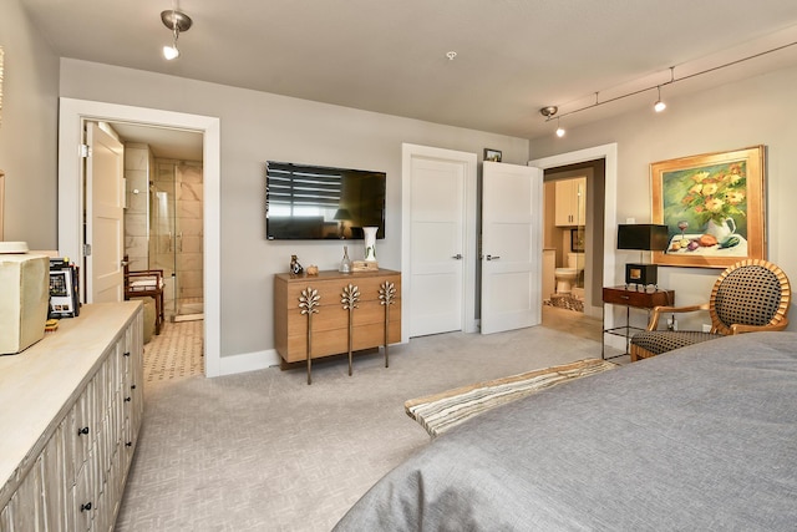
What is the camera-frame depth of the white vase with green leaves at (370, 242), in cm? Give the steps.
Edge pixels: (370, 226), (370, 261)
Real size across the line of sight: about 33.6 cm
Size in pixels = 261 - 226 = 35 px
Focal length: about 390 px
Distance from the camera = focal length * real size / size in pixels = 390 * 33.6 / 35 = 374.4 cm
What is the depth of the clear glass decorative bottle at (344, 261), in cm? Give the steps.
Edge pixels: (344, 245), (344, 273)
Real size across the line of sight: about 25.8 cm
Size in pixels = 273 - 245 = 28 px
Distance from the camera = focal length * real size / size in pixels = 390 * 25.8 / 28 = 359.4 cm
